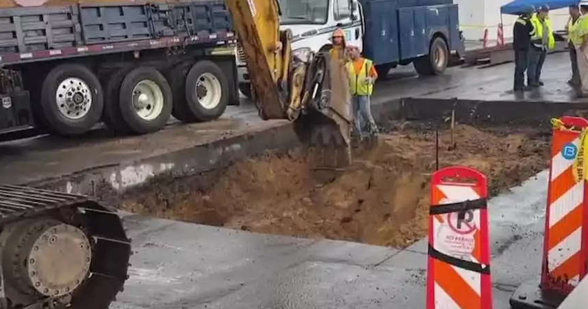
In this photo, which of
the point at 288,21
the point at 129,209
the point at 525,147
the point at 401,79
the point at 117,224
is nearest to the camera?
the point at 117,224

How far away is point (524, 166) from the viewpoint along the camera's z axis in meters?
11.2

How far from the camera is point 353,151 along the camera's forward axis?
12728 mm

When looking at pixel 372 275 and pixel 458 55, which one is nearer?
pixel 372 275

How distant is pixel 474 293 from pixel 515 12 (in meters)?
21.0

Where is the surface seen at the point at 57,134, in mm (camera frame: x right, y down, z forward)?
(-3987, -341, 13328)

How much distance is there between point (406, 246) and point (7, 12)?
289 inches

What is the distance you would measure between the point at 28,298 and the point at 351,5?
14.1 metres

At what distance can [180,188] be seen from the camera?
11.2 metres

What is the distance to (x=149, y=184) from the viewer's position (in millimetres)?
10928

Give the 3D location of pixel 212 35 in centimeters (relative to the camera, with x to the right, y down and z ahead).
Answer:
(-154, -225, 1471)

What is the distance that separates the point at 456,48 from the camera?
23.4 meters

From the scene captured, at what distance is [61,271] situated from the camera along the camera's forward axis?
214 inches

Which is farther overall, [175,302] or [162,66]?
[162,66]

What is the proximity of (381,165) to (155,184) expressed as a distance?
3515mm

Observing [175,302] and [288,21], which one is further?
[288,21]

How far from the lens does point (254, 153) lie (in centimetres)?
1269

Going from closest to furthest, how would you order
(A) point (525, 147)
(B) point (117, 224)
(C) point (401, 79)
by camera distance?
(B) point (117, 224), (A) point (525, 147), (C) point (401, 79)

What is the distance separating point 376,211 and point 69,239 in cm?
541

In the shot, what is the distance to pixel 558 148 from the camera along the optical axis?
5005 mm

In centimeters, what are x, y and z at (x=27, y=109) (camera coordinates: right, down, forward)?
(-413, -70, 1231)

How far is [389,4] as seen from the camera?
20.2 m

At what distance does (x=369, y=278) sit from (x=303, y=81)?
4.42 m
